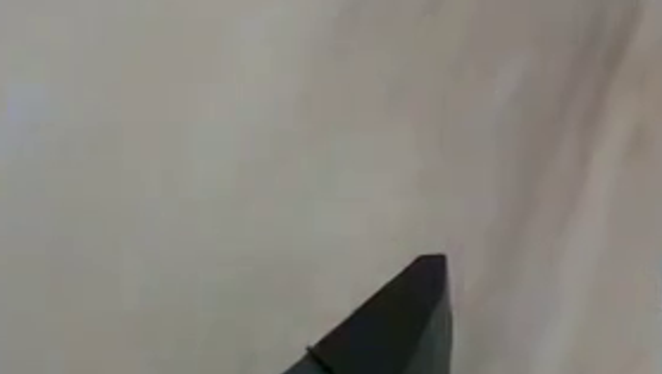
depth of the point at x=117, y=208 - 15.1 centimetres
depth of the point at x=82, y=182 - 15.1 centimetres
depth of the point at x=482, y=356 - 15.6 centimetres
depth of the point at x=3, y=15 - 15.3 centimetres
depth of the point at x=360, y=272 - 15.6 centimetres
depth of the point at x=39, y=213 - 14.9 centimetres
